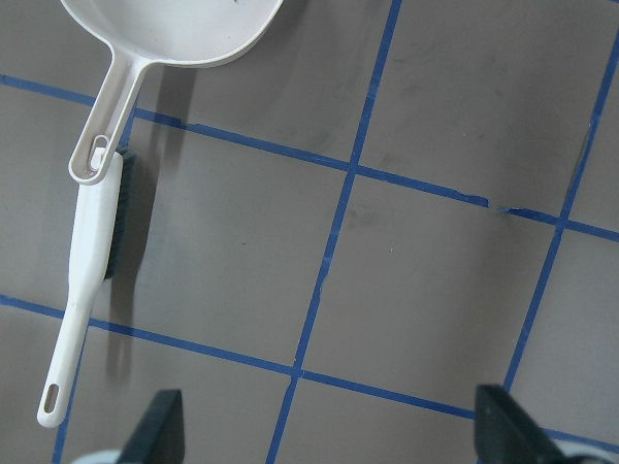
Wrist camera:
1. How far past the fingertips, in the pointing direction, is the dustpan handle at <116, 98>, in centimeters? Format: JSON
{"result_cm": 29.6}
2. Should the gripper go up or down in the onboard camera view so it's aimed squarely at the dustpan handle at <116, 98>? Format: JSON
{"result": "up"}
3. how far left or right do the fingers have to go to be in line with the dustpan handle at <116, 98>
Give it in centimeters. Format: JSON Count right as positive.
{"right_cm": -17.3}
